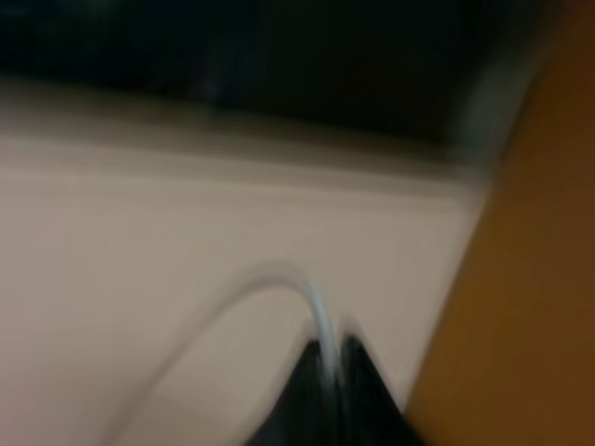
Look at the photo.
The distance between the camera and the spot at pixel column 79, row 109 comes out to 28.9 centimetres.
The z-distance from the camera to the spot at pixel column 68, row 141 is 29.1 centimetres.
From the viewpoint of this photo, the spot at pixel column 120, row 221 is 32.3 centimetres away.
